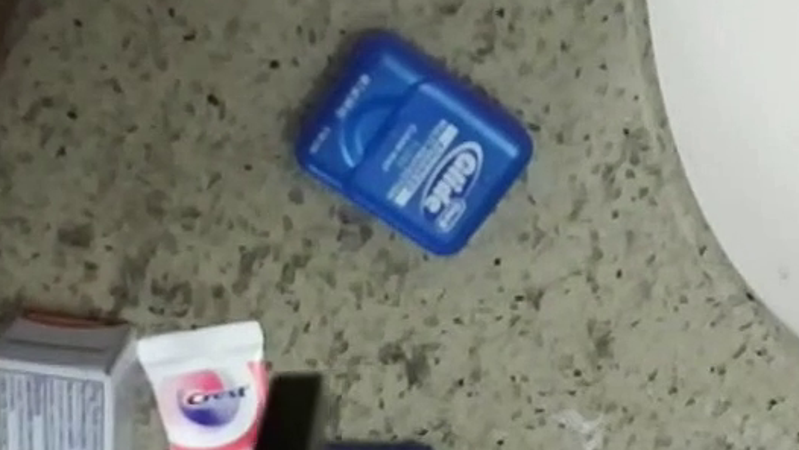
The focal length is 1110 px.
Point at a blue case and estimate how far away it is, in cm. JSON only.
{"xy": [412, 143], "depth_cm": 27.9}
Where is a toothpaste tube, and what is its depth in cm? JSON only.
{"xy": [202, 364], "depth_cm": 32.2}
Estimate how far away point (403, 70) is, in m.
0.273
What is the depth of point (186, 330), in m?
0.320
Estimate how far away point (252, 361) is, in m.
0.322
